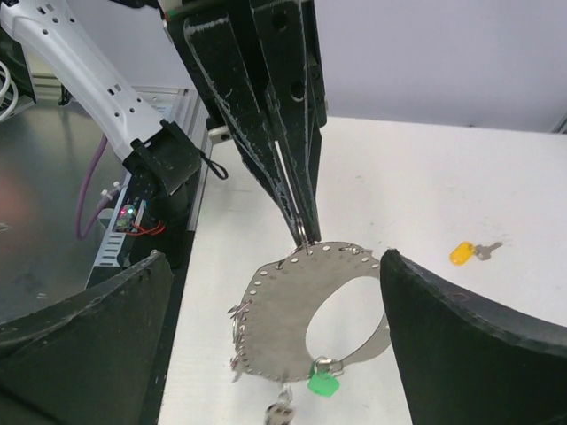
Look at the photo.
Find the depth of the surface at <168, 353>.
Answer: Estimated at 17.7 inches.
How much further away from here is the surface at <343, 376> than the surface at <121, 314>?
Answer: 13.7 inches, approximately.
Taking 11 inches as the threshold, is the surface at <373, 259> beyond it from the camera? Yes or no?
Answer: No
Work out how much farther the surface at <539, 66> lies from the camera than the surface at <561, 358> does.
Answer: The surface at <539, 66> sits 26.0 inches further back.
